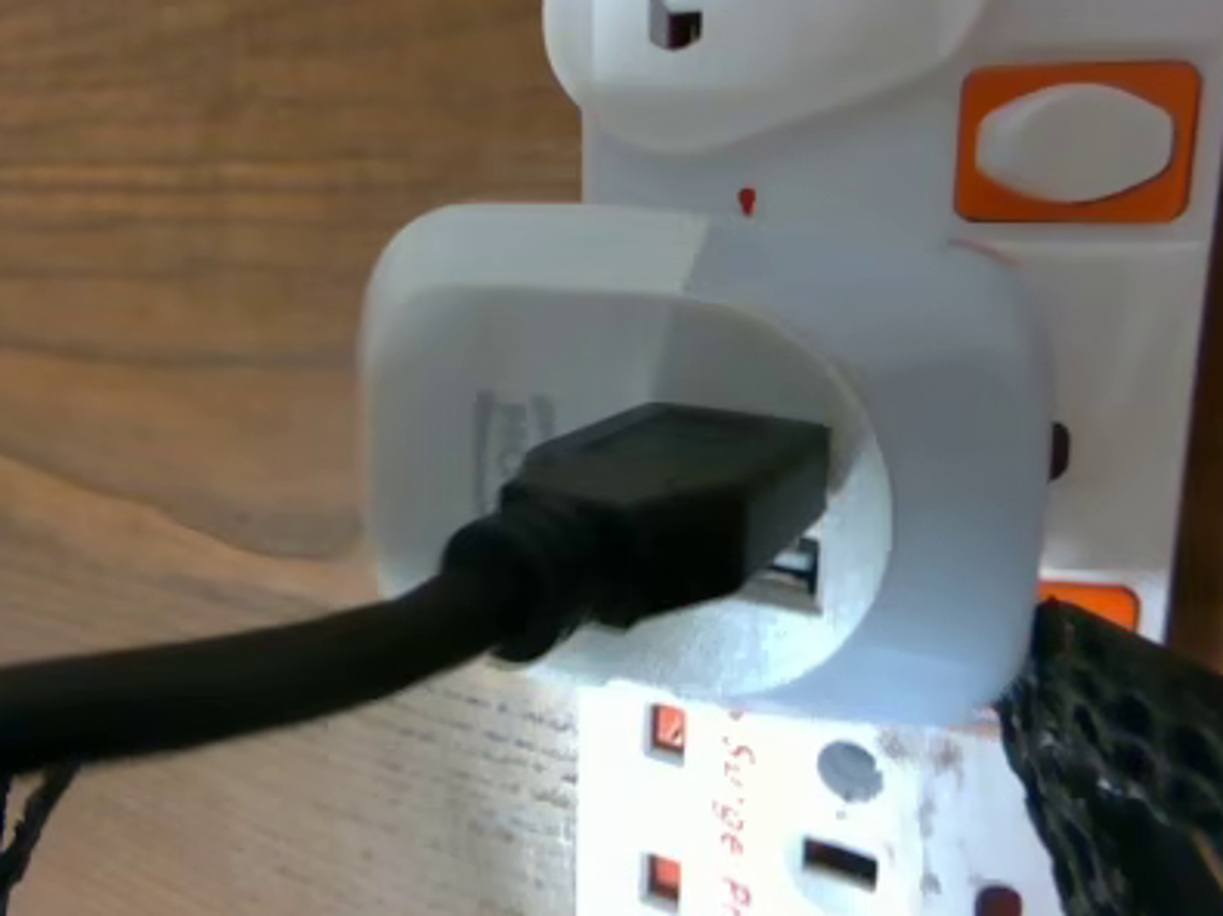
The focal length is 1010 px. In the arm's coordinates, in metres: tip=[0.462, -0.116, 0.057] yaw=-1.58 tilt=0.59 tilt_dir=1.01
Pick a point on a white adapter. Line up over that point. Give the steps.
White adapter: at (555, 314)
Where the gripper would land: (687, 540)
Error right in the image ≈ 0.007 m (measured in the arm's xy plane; from this camera angle, the point appears left of the landing spot)
Error up in the image ≈ 0.039 m
Image right, in the arm's axes = (cos(yaw), sin(yaw)) = (cos(-1.58), sin(-1.58)) = (-0.009, -1.000)
Image up, in the arm's axes = (-sin(yaw), cos(yaw)) = (1.000, -0.009)
Move = error right × image right + error up × image up = 0.007 × (-0.009, -1.000) + 0.039 × (1.000, -0.009) = (0.039, -0.007) m
New position = tip + move = (0.462, -0.116) + (0.039, -0.007) = (0.501, -0.123) m
Length of the move = √(0.039² + (-0.007)²) = 0.040 m
Lined up before the move (within 0.02 m)? 0.040 ≥ 0.02, so no
